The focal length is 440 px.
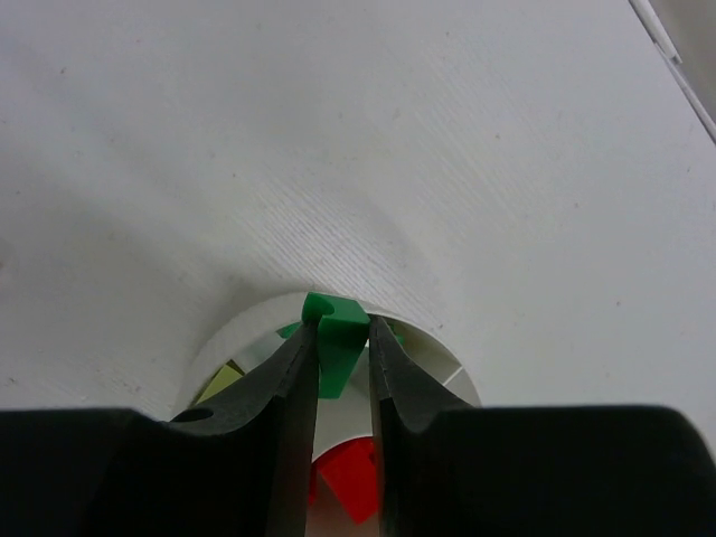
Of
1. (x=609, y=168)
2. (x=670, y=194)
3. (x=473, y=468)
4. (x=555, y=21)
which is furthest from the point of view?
(x=670, y=194)

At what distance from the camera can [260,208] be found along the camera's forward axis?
26.0 cm

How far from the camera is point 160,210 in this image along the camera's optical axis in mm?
242

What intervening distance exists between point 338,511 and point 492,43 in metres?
0.300

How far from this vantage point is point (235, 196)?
0.254 m

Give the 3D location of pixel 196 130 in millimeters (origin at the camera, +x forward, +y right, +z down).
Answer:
(244, -91, -79)

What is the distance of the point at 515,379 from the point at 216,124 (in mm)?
270

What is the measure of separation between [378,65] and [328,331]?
0.667 ft

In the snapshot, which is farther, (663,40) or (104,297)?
(663,40)

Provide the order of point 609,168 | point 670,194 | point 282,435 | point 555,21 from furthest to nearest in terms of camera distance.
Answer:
point 670,194
point 609,168
point 555,21
point 282,435

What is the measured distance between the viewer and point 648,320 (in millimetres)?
374

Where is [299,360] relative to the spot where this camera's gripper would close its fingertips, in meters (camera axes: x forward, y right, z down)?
(-0.040, -0.010, 0.003)

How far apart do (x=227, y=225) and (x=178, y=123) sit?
0.061 metres

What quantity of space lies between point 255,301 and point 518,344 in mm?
196

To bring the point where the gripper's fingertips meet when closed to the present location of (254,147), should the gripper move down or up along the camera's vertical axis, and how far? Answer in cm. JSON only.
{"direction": "up", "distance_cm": 9.1}

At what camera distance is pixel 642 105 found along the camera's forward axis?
1.155 feet

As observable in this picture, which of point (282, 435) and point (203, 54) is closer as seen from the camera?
point (282, 435)

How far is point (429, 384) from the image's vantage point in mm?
89

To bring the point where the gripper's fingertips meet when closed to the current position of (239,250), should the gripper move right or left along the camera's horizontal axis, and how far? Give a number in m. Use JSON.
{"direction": "left", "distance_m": 0.065}

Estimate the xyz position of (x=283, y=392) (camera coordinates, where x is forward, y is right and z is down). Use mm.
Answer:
(90, -16, 25)

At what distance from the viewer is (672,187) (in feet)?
1.218

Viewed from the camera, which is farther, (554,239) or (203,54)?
(554,239)

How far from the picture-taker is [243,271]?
0.851 feet

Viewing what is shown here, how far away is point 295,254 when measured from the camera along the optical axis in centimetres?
26.9

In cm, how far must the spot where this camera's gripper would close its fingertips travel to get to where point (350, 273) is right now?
13.3

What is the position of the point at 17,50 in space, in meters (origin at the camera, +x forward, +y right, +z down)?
(0.215, -0.168, -0.108)

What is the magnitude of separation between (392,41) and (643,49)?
21.9 cm
